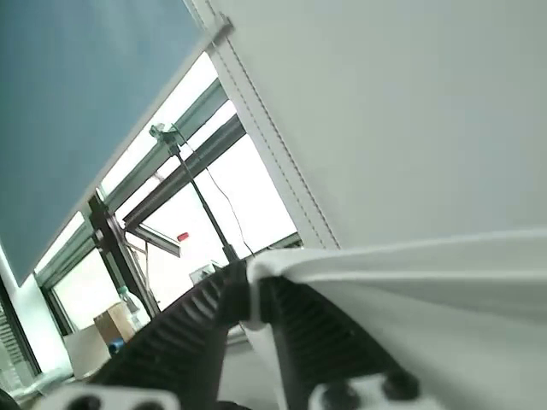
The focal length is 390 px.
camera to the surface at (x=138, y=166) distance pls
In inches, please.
Roughly 49.9 in from the viewpoint.

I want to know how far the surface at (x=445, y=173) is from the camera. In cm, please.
50.7 cm or so.

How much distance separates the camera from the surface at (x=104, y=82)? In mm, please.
It's roughly 975 mm from the lens.

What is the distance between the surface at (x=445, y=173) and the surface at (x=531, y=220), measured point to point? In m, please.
They're about 0.111 m apart.

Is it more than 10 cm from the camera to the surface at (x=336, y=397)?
No.

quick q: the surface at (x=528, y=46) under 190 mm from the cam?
No.

